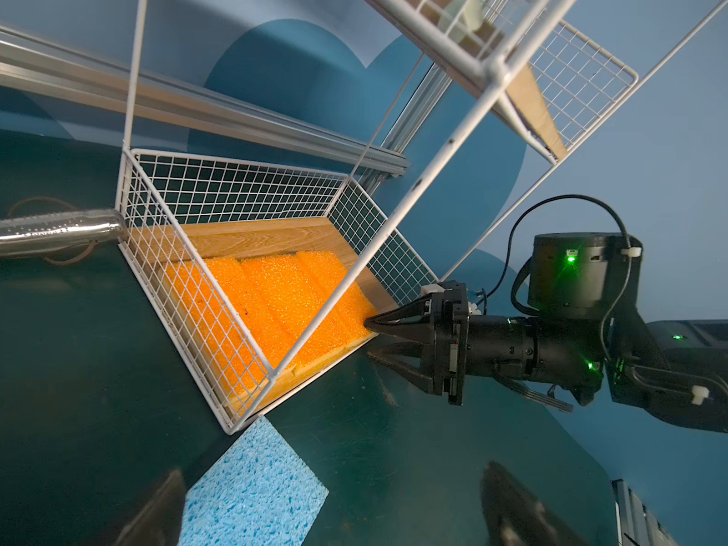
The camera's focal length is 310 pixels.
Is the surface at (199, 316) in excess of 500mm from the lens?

Nope.

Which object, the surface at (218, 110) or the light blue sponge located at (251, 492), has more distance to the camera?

The surface at (218, 110).

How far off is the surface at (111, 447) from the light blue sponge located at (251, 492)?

Approximately 87mm.

